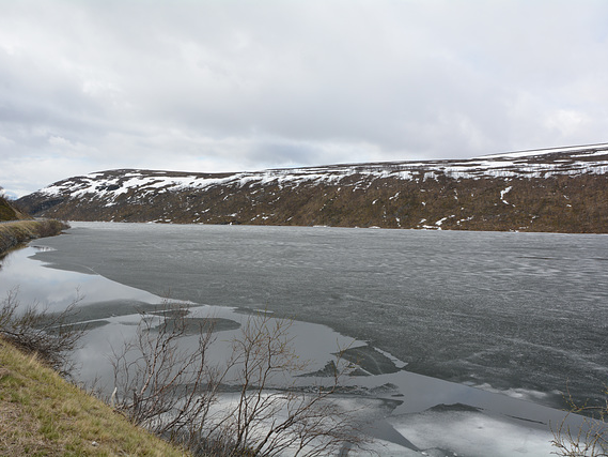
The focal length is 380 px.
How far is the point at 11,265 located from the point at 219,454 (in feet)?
108

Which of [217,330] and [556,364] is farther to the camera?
[217,330]

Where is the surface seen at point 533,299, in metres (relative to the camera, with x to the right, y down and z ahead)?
(13.42, 4.14, 22.28)

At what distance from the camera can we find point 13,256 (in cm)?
3834

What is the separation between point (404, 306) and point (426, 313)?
1.49m

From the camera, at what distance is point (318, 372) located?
41.7ft

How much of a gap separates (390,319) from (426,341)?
3.02 m

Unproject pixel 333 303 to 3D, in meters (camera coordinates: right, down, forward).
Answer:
(1.66, 4.17, 21.21)

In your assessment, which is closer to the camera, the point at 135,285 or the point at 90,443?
the point at 90,443

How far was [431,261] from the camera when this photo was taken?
39161 mm

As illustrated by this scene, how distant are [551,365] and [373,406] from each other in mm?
6816

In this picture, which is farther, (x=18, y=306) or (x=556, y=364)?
(x=18, y=306)

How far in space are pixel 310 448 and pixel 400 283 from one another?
19544 millimetres

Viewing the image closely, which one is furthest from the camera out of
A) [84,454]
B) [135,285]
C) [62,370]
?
[135,285]

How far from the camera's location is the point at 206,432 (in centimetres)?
941

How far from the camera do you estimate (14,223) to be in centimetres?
6659

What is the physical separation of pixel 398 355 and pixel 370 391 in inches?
112

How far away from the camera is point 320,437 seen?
9501 millimetres

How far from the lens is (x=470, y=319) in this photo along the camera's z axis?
18.1 meters

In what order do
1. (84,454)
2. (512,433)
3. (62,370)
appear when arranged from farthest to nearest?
1. (62,370)
2. (512,433)
3. (84,454)

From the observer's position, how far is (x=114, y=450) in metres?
6.62

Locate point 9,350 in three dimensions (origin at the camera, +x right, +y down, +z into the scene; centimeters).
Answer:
(-740, 307, 962)

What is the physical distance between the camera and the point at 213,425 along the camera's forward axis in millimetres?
9716
